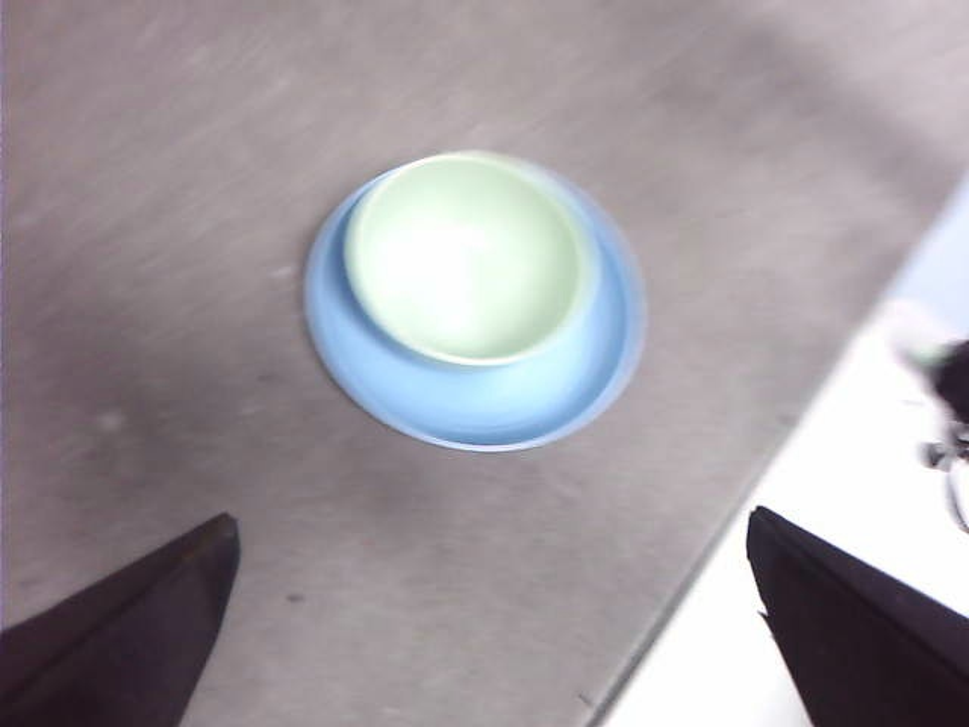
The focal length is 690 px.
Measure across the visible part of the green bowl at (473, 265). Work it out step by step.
Real span ≈ 13.2 cm
Edge pixels: (404, 165), (530, 352)
Span in pixels = √((530 - 404)² + (352 - 165)²) = 225 px
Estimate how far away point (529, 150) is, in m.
0.51
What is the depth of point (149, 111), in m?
0.45
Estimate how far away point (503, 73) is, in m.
0.53
